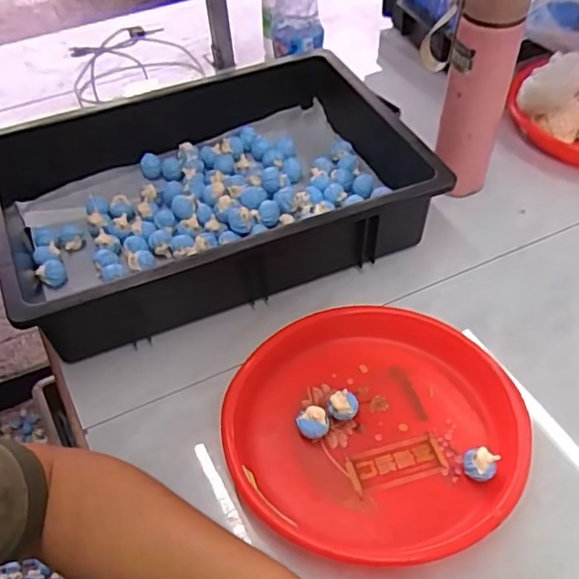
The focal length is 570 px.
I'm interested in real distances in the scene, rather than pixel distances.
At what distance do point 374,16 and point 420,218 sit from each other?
55.0 centimetres

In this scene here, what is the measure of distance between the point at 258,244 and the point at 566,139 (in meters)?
0.457

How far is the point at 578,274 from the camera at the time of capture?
0.632 meters

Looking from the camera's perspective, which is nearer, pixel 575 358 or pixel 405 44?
pixel 575 358

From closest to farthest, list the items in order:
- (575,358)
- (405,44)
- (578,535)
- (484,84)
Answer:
1. (578,535)
2. (575,358)
3. (484,84)
4. (405,44)

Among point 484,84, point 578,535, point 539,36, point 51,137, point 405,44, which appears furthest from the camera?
point 405,44

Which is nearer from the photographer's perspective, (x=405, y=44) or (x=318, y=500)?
(x=318, y=500)

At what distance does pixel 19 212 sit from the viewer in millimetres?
701

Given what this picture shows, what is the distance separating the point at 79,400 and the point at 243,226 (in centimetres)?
25.4

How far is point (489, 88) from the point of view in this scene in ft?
2.071

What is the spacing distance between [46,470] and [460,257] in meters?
0.477

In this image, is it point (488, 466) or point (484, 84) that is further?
point (484, 84)

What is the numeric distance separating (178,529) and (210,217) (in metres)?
0.380

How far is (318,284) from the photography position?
639 mm

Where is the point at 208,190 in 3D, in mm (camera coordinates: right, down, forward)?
(-92, -106, 681)

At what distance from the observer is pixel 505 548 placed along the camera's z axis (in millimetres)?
422

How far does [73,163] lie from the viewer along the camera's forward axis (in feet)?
2.397

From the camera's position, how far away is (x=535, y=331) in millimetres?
581

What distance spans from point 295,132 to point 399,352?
0.398 meters

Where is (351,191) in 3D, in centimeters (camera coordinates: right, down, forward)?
(7.4, -11.1, 71.6)

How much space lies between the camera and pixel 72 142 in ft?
2.372

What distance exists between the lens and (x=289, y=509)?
0.444m

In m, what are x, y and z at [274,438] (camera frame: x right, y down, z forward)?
(-0.014, 0.133, 0.489)
